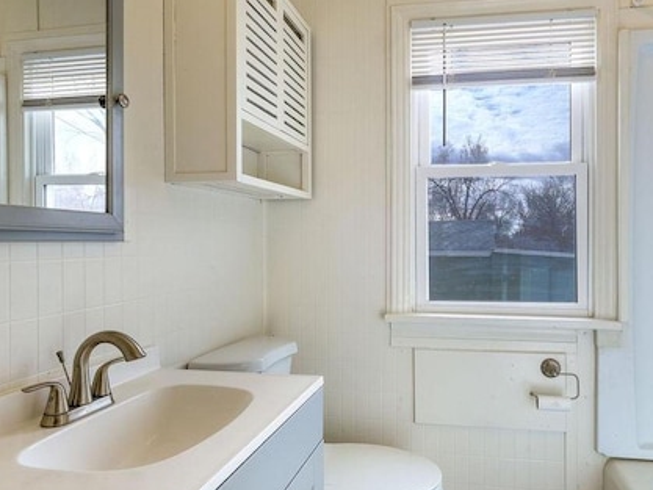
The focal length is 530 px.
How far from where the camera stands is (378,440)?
204 cm

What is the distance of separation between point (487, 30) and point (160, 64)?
1.24m

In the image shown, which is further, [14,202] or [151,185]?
[151,185]

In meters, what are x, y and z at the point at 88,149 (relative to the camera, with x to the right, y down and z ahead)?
(-0.52, -0.20, 1.18)

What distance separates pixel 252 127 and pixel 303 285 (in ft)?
2.40

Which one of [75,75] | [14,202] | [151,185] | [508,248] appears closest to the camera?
[14,202]

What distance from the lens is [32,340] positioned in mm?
1039

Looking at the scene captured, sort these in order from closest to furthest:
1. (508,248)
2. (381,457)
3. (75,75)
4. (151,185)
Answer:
(75,75) → (151,185) → (381,457) → (508,248)

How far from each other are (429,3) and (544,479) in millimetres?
1834

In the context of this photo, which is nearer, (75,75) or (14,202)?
(14,202)

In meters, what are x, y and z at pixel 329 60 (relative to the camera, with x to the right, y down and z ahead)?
(0.01, -0.72, 2.15)

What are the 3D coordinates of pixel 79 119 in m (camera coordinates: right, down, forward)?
(-0.52, -0.26, 1.15)

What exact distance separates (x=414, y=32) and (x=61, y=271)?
5.21 feet

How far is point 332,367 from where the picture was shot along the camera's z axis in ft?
6.88

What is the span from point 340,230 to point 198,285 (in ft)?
2.19

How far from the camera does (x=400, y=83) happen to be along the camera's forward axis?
6.83ft

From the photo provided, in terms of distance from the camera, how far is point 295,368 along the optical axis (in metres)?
2.11

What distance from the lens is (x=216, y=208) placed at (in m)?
1.80

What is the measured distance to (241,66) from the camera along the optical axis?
1461 millimetres

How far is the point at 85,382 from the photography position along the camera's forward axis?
104 cm

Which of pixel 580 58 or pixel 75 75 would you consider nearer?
pixel 75 75

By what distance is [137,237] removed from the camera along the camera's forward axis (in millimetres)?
1369

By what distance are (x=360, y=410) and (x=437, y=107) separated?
48.8 inches
